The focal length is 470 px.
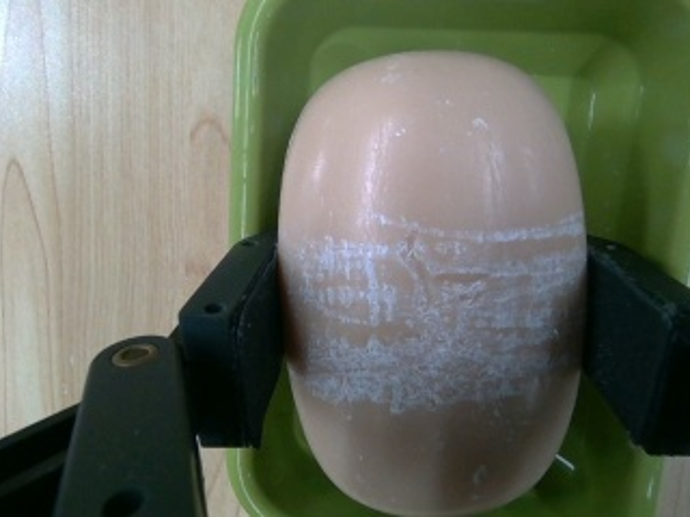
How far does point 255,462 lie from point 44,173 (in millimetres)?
107

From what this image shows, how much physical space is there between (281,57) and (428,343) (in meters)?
0.064

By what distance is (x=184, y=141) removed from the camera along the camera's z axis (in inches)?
5.35

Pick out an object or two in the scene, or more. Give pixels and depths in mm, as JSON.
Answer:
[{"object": "smooth peach-coloured oval soap bar", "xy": [430, 268], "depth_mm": 67}, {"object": "shallow green rectangular plastic dish", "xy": [678, 98], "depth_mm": 80}]

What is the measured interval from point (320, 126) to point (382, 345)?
1.39 inches

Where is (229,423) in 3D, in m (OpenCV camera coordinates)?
(-0.017, 0.024, 0.069)

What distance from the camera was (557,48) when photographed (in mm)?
93

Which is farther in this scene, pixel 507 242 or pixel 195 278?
pixel 195 278

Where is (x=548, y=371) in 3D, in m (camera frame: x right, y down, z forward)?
(0.032, 0.018, 0.071)

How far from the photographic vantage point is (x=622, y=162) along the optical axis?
9.4 centimetres

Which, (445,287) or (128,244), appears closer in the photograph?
(445,287)

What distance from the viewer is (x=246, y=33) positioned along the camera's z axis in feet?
0.297

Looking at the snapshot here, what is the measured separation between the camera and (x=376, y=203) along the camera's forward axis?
2.62 inches

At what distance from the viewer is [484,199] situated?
0.213 feet

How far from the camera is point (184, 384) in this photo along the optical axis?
6.3cm

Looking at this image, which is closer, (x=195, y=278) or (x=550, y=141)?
(x=550, y=141)

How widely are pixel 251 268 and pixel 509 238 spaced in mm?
41

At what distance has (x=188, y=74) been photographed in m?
0.131
